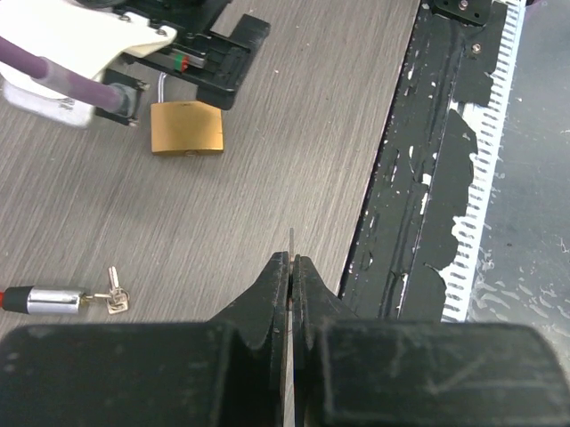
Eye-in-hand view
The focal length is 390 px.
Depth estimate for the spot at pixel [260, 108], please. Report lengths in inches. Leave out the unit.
15.7
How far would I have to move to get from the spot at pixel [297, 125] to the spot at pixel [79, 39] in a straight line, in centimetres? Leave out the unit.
24.8
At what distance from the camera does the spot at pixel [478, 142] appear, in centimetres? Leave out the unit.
41.9
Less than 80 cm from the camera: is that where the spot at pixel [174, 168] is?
yes
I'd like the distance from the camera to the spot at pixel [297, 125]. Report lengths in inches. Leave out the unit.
15.7
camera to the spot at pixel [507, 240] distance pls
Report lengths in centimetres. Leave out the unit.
39.7
